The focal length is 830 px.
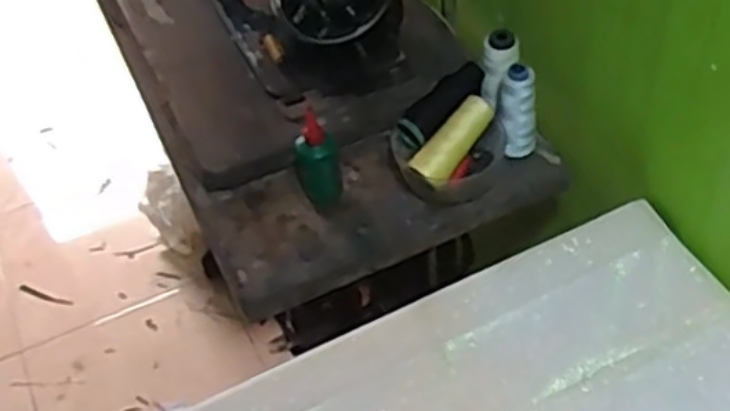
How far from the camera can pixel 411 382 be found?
0.765m

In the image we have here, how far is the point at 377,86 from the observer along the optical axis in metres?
1.068

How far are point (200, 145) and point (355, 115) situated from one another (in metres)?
0.178

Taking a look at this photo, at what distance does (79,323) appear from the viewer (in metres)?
1.805

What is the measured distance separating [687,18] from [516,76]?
8.39 inches

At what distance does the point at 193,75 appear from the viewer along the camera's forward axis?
1062 millimetres

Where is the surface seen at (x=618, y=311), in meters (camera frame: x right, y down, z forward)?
(0.248, 0.103, 0.783)

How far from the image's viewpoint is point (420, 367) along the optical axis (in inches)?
30.46

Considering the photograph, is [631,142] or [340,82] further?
[340,82]

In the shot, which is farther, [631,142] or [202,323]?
[202,323]

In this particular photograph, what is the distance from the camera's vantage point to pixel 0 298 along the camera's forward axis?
1851 mm

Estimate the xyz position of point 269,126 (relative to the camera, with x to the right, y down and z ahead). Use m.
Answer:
(-0.106, -0.092, 1.000)

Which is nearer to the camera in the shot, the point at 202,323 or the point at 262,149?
the point at 262,149

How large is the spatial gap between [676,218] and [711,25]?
234mm

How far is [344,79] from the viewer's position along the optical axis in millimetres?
1052

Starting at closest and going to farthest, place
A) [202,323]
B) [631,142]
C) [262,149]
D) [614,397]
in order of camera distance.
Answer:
[614,397] → [631,142] → [262,149] → [202,323]

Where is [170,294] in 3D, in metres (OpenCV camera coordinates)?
(-0.400, 0.188, 1.832)

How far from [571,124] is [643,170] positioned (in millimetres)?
145

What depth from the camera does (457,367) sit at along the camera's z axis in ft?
2.528

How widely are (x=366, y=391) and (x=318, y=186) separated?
9.94 inches

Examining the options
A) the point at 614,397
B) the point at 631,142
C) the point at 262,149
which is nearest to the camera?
the point at 614,397

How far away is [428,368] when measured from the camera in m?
0.772

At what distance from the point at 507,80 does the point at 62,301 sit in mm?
1273
